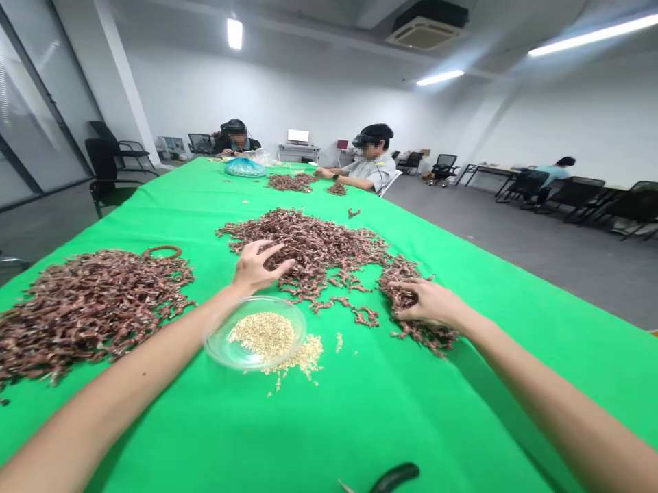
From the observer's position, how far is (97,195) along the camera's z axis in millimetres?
1460

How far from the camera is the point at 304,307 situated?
0.42 meters

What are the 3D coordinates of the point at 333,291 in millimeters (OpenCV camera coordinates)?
(6, 128, 468)

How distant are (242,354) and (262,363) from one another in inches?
1.32

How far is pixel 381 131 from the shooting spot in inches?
57.93

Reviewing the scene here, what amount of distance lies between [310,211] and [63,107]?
3.60 meters

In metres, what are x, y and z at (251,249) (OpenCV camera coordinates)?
(-0.161, 0.008, 0.435)

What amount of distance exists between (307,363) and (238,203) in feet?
2.70

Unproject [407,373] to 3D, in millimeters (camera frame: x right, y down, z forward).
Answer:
(112, 248, 331)

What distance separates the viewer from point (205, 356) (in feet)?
0.97

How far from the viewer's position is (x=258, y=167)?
4.624ft

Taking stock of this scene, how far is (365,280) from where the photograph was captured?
52.9cm

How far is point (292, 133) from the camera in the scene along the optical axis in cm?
513.1

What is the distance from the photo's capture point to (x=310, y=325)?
385 millimetres

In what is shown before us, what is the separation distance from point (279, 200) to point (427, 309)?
2.857 ft

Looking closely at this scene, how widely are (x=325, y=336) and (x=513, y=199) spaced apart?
6.45 meters

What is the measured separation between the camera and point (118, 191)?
1.81 metres
